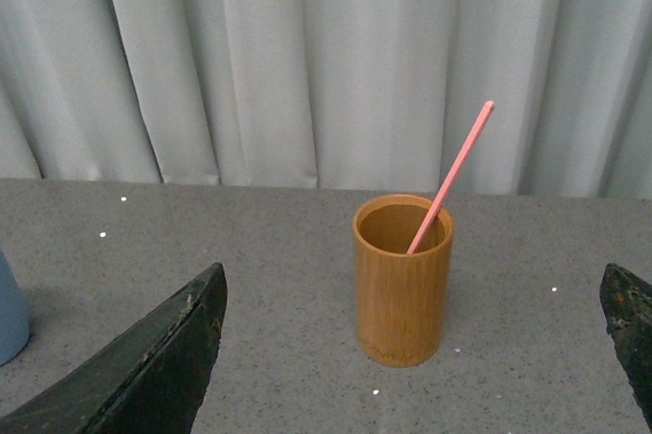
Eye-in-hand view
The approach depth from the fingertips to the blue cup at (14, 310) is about 20.6 centimeters.
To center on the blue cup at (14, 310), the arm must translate left.
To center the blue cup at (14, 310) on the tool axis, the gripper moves 31.9 centimeters to the left and 23.5 centimeters down.
